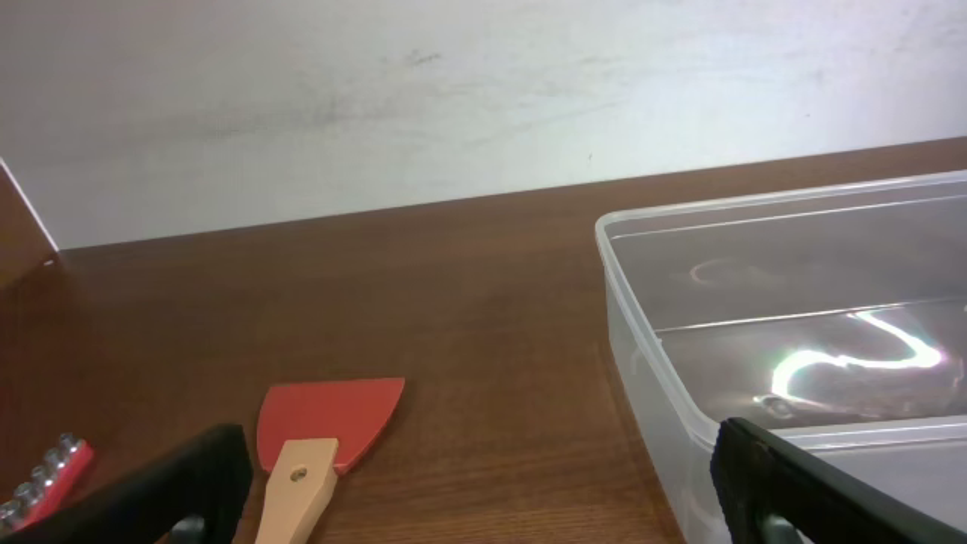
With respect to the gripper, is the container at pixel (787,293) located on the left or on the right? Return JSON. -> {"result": "right"}
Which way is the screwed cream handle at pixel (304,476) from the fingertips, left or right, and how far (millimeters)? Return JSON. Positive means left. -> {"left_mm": 102}
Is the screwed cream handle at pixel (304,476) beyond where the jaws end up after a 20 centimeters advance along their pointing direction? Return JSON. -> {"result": false}
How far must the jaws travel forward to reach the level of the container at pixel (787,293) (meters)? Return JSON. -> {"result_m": 0.239}
